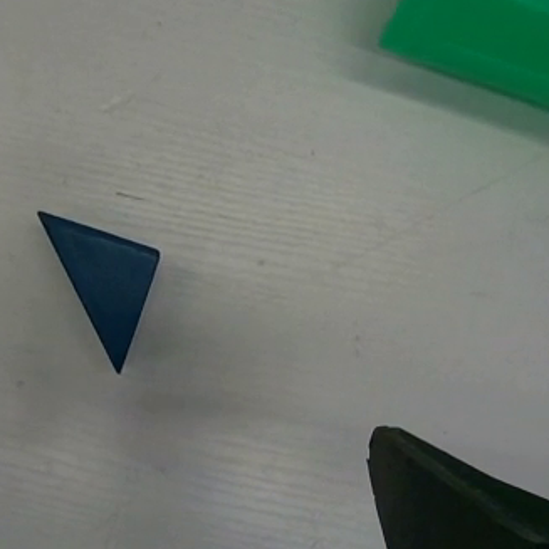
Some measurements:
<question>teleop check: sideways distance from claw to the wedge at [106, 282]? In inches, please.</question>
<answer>Should be 0.8 in left.</answer>
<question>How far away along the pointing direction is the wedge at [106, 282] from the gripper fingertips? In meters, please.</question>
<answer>Estimated 0.061 m.</answer>
